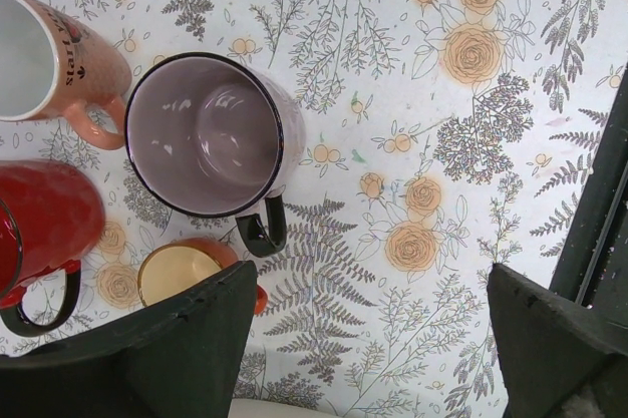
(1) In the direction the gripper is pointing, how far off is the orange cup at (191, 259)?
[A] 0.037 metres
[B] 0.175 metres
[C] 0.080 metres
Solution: [C]
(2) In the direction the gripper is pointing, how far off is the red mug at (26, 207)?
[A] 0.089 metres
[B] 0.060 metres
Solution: [A]
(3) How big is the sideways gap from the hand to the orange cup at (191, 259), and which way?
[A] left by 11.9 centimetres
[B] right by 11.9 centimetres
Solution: [A]
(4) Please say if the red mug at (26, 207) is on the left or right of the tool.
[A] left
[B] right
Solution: [A]
